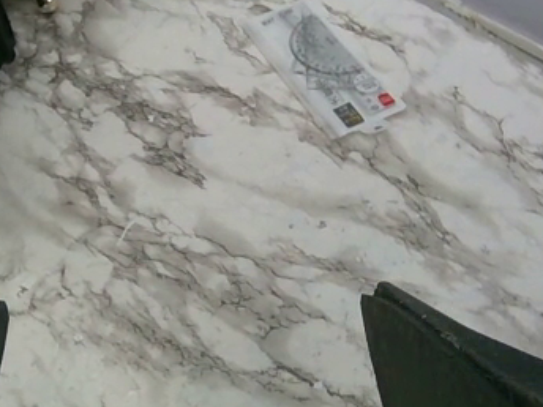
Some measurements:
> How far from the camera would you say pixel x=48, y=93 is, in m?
0.573 meters or so.
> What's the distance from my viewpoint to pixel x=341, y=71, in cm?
Somewhere near 60.9 centimeters.
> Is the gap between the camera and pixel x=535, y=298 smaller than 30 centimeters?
No
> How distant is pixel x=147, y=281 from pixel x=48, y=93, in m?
That's roughly 0.225 meters.
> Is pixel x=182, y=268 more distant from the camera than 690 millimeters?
No
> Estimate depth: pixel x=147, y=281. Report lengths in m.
It's roughly 0.476 meters from the lens.
